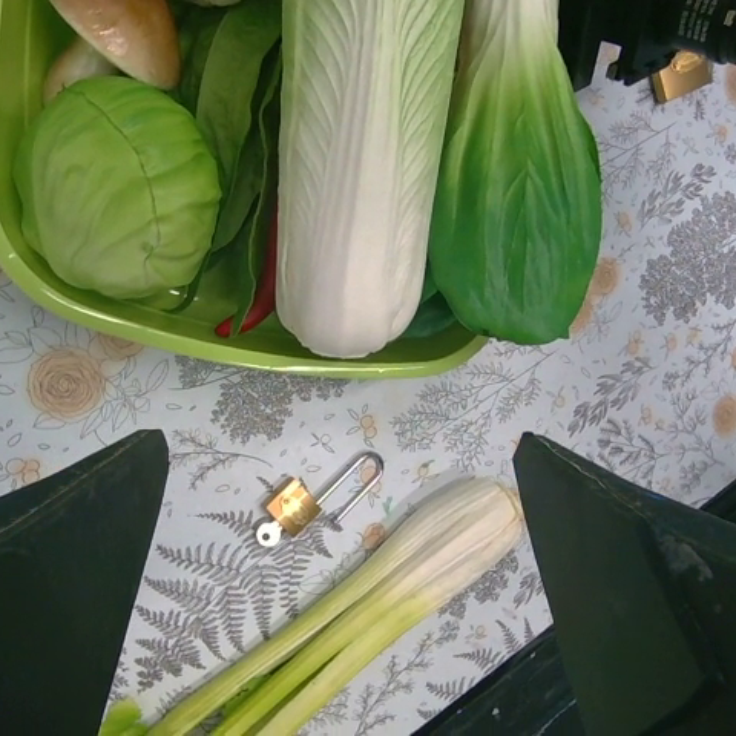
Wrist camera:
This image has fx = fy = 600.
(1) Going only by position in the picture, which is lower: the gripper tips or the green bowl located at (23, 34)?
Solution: the gripper tips
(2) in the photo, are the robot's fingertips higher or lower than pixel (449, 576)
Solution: higher
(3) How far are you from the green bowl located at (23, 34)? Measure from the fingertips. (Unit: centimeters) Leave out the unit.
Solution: 25.9
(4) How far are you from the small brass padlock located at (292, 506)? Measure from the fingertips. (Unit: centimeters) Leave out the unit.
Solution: 23.9
